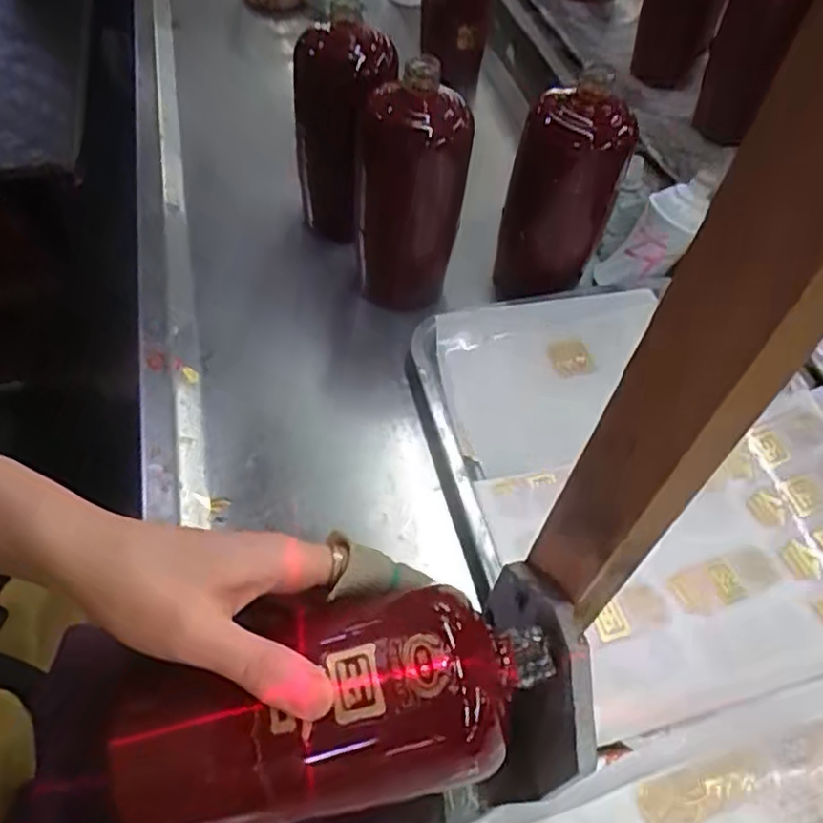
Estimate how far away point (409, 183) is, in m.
0.497
